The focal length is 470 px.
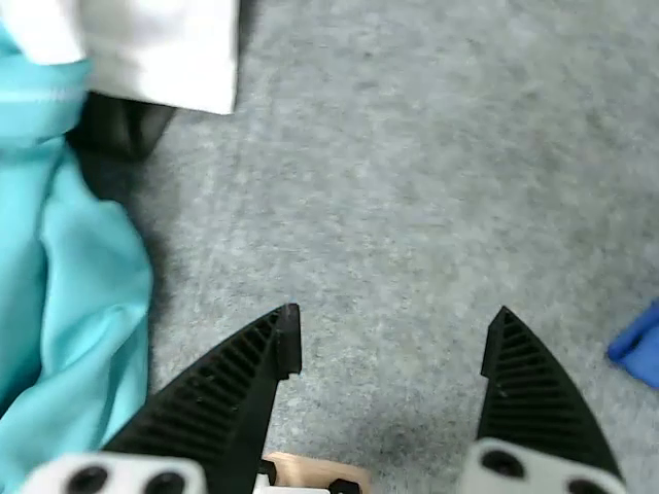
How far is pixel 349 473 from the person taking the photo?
0.29m

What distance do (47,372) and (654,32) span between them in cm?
33.5

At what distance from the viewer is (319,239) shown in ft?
0.82

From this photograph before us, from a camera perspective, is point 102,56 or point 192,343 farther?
point 192,343

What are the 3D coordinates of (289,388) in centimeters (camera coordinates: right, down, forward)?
(-1.6, 8.4, 26.9)

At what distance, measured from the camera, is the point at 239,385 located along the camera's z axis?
3.93 inches

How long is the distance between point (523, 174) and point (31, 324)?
0.809ft

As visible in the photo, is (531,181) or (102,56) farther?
(531,181)

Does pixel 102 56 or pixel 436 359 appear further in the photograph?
pixel 436 359

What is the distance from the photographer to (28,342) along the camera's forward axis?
0.21 m

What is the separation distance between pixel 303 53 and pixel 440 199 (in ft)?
0.33

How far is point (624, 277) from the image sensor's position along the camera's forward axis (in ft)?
0.85

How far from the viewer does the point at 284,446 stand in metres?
0.28

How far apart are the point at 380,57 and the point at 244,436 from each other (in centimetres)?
19.2

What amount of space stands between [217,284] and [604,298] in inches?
8.42

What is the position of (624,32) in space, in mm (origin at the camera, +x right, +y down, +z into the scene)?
(150, -103, 228)

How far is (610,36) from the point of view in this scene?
22.9 centimetres

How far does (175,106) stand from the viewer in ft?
0.76

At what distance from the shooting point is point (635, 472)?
0.29 meters

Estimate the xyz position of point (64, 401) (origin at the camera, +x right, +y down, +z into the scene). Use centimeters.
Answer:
(-11.8, 7.5, 22.0)

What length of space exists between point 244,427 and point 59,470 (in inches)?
1.29
